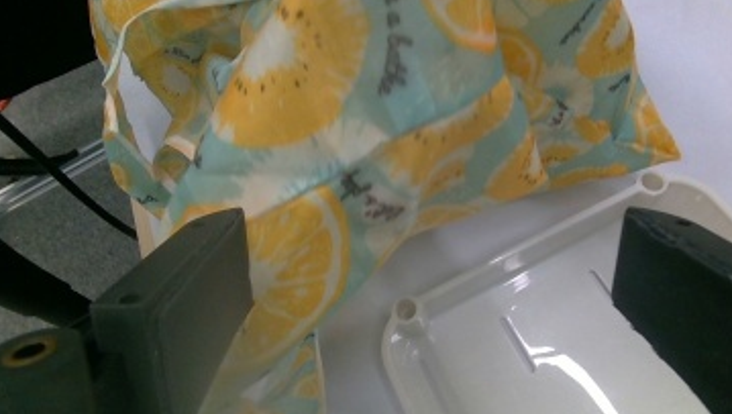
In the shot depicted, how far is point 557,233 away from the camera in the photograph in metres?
0.25

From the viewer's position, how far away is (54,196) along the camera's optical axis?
1.37 m

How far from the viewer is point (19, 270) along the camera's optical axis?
0.51 meters

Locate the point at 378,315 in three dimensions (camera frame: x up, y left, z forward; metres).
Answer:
(-0.070, -0.008, 0.289)

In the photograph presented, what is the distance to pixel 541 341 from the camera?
0.26 meters

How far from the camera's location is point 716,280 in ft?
0.22

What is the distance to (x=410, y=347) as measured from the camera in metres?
0.27

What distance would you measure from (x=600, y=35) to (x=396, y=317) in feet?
0.57

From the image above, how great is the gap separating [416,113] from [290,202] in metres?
0.04

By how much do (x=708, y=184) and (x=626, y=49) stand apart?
0.14m

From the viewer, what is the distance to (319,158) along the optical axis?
12.2 cm

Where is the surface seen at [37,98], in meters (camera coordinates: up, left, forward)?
(0.373, 1.127, 1.576)

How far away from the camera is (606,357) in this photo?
0.805 feet

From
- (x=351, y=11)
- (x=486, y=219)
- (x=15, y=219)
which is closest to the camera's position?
(x=351, y=11)

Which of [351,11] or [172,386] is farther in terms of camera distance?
[351,11]

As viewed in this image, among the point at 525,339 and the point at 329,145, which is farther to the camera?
the point at 525,339

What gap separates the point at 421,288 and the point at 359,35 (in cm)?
20.8
